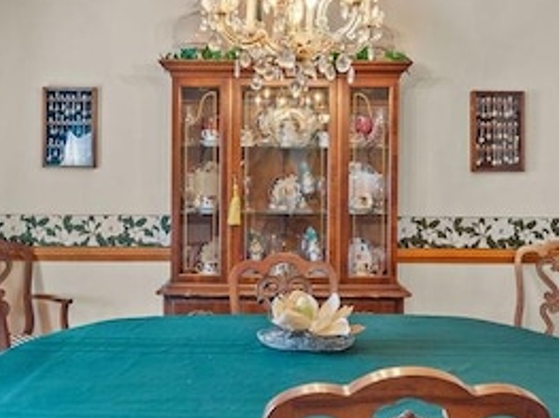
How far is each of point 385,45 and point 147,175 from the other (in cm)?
160

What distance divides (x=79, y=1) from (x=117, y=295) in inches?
69.6

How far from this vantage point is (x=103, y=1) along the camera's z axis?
373cm

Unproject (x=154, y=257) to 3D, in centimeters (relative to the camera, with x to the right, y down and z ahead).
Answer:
(-75, 29, 377)

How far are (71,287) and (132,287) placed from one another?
365 millimetres

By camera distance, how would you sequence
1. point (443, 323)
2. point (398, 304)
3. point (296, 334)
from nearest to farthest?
point (296, 334), point (443, 323), point (398, 304)

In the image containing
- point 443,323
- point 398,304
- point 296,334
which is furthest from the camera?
point 398,304

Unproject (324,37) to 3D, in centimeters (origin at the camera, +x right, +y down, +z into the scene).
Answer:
(14, -55, 201)

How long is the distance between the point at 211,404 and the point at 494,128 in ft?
9.25

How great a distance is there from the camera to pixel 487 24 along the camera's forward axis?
3.73m

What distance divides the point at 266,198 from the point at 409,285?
101cm

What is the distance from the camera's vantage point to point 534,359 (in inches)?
73.9

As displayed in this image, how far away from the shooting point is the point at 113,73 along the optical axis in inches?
147

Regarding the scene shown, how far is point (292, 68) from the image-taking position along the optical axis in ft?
6.78

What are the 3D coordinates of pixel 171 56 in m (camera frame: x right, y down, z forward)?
(-0.59, -0.84, 3.46)

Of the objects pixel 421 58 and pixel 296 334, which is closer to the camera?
pixel 296 334

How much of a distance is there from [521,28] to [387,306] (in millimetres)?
1845

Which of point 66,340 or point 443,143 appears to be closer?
point 66,340

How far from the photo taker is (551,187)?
377 cm

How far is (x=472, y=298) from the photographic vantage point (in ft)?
12.4

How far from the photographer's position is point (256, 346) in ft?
6.69

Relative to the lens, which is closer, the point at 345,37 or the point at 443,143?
the point at 345,37

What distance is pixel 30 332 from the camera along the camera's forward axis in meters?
3.56
